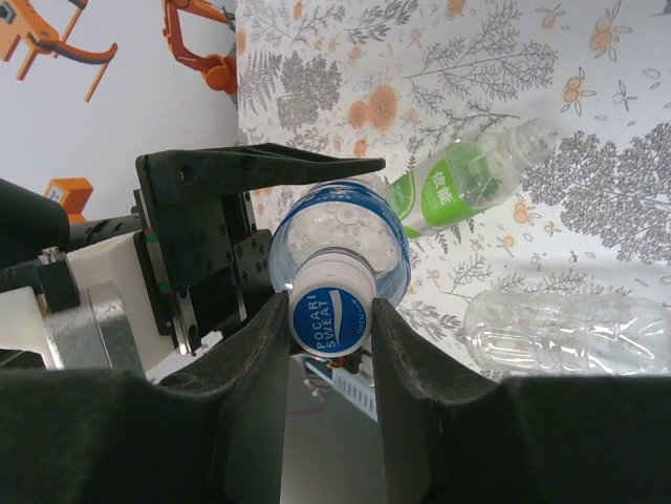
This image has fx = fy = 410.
To be level with the colourless bottle at pixel (571, 331), the gripper must still advance 7.7 cm.
Weighing the green-tinted bottle at pixel (461, 184) against the bottle cap, the one closer to the hand is the bottle cap.
Right now, the blue-labelled bottle at pixel (341, 236) is 3.0 cm from the gripper tips.
Measured left/right from the fingertips, the colourless bottle at pixel (571, 331) sits 18.4 cm right.
